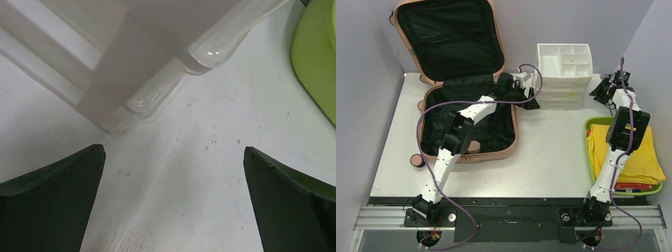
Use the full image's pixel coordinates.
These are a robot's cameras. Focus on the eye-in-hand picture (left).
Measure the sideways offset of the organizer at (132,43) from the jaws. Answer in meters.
Just about 0.014m to the left.
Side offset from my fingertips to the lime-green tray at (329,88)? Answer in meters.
My estimate is 0.205m to the right.
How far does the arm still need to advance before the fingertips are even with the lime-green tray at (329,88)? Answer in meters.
Roughly 0.162m.
